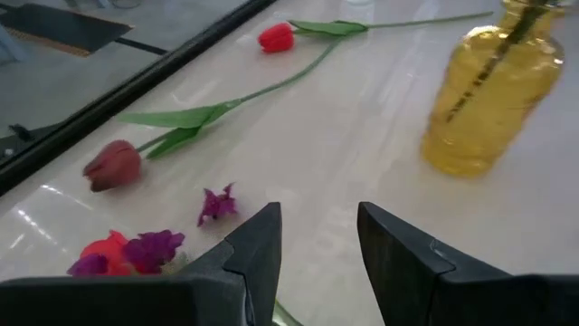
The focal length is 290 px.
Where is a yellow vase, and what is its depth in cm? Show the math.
Location: (503, 71)
Edges: (452, 55), (531, 110)
Size in the image = √((531 - 452)² + (110 - 55)²) = 96 px
Physical size ≈ 6.2 cm
Distance from the camera = focal length · physical size / size in the image = 290 · 6.2 / 96 = 18.7 cm
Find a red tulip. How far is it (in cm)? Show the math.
Location: (111, 171)
Edges: (103, 148), (121, 185)
Size in the image = √((121 - 103)² + (185 - 148)²) = 41 px
Physical size ≈ 3.4 cm
Distance from the camera = focal length · physical size / size in the image = 290 · 3.4 / 41 = 24.0 cm
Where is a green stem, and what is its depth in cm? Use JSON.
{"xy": [455, 18], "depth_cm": 41.5}
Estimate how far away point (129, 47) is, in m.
2.257
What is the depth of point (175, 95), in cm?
34.3
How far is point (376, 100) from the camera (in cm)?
31.4
